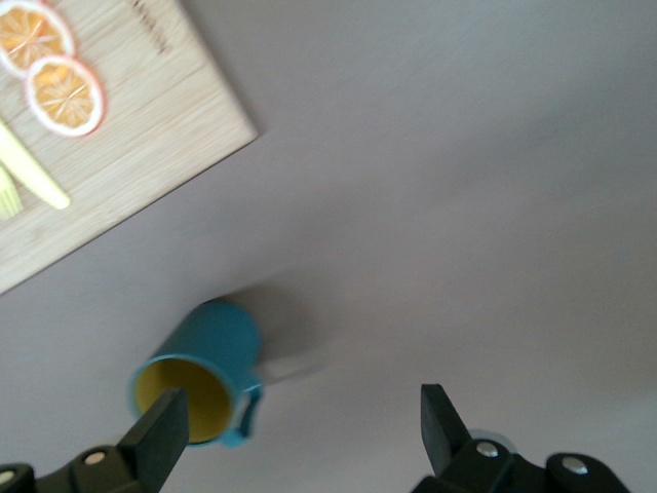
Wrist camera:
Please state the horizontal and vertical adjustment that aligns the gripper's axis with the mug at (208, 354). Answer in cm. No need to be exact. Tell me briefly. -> You'd move 8 centimeters left and 3 centimeters down.
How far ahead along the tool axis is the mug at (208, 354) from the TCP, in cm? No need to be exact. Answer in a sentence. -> In the pointing direction, the distance still to close between the jaws and the mug at (208, 354) is 12 centimeters.
